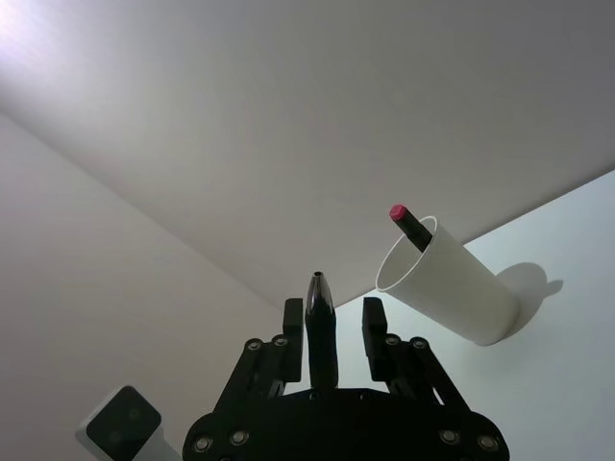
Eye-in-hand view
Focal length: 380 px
Question: check: width of the pen holder seen at (443, 282) < 0.1m?
Answer: yep

Question: If you measured the pen holder seen at (443, 282) with a tape, what would you get along its longest side in meters? Number only.
Answer: 0.130

